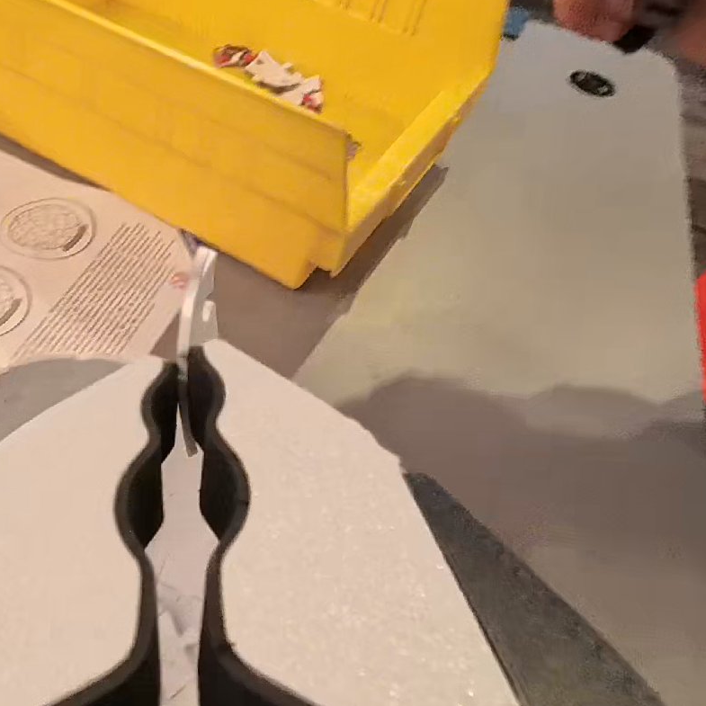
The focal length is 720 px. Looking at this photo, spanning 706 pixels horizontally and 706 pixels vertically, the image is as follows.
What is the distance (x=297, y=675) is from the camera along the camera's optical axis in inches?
2.65

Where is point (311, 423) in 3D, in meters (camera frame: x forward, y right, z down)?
(0.106, -0.007, 0.011)

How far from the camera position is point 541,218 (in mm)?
488

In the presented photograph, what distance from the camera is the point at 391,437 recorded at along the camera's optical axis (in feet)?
1.133

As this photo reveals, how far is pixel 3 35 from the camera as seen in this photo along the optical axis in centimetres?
35.3

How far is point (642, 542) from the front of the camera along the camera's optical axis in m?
0.347

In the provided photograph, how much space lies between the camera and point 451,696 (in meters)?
0.069

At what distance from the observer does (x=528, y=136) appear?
549 mm

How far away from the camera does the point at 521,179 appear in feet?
1.679

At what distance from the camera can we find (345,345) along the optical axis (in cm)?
37.5
